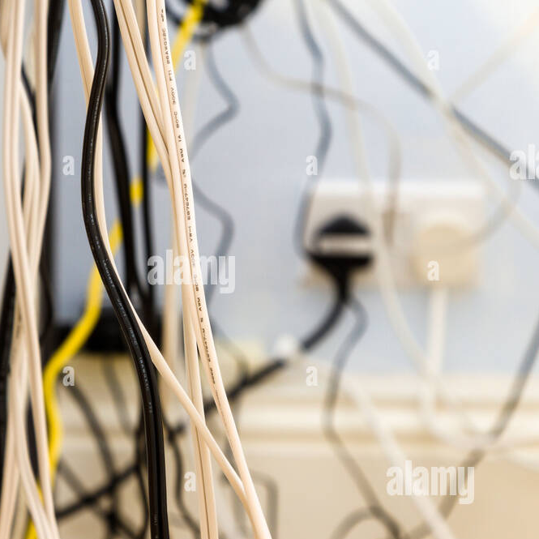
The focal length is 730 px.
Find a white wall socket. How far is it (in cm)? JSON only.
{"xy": [412, 224], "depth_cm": 59.8}
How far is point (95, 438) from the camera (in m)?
0.601
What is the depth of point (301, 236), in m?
0.606
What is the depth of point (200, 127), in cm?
59.5
